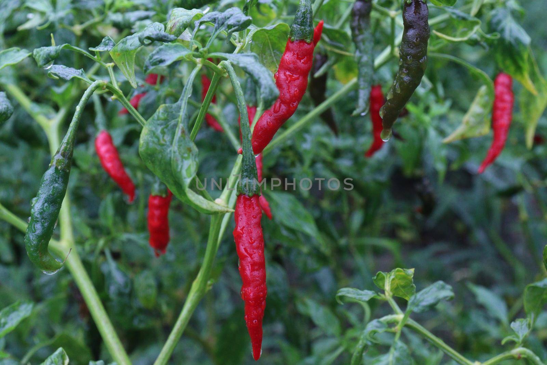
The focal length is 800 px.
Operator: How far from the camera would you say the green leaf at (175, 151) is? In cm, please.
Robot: 27.3cm
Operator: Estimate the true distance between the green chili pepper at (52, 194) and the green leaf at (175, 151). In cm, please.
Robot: 5.6cm
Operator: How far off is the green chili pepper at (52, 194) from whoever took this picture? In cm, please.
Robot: 29.6cm
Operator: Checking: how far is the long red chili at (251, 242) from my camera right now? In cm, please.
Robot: 31.2cm
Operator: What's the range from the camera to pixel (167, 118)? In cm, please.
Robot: 27.9cm
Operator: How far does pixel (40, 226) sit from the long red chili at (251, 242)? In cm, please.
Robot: 8.0cm
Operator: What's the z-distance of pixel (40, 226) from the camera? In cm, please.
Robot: 29.6cm
